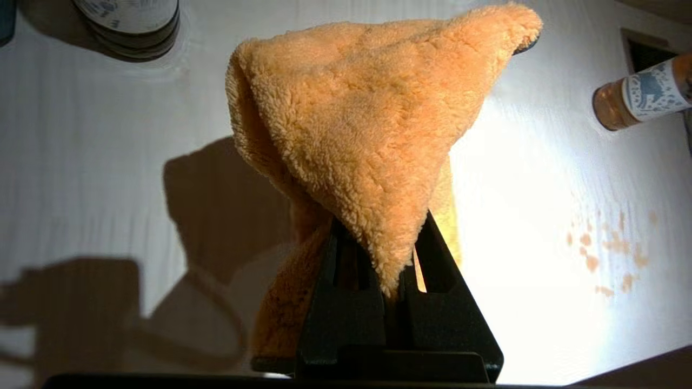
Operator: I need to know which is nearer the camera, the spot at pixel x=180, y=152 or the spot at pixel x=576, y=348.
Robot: the spot at pixel x=180, y=152
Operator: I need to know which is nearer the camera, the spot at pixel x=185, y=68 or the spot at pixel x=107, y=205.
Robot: the spot at pixel x=107, y=205
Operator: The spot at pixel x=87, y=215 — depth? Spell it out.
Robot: twenty-three centimetres
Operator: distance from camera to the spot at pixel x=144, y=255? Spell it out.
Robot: twenty-four centimetres
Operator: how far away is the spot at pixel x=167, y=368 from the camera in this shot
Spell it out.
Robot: twenty-four centimetres
